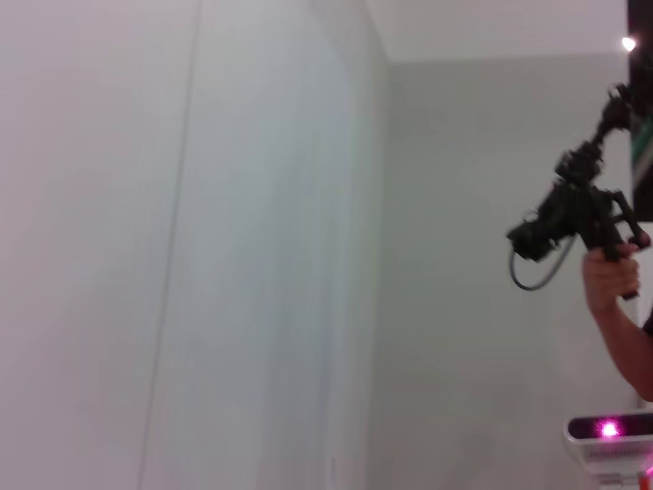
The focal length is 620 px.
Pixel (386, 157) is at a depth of one hundred sixty-four centimetres.
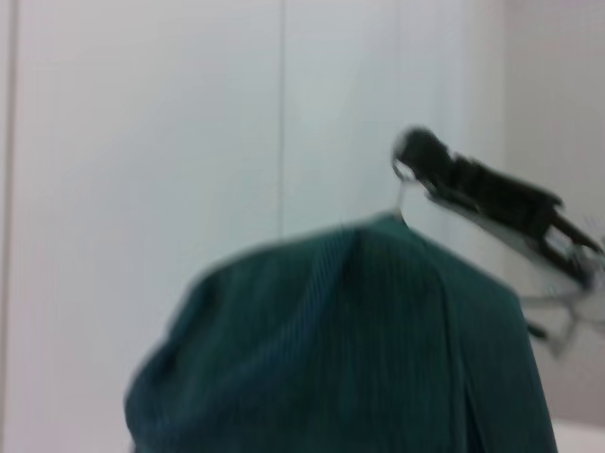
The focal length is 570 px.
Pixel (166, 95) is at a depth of fifty-eight centimetres.
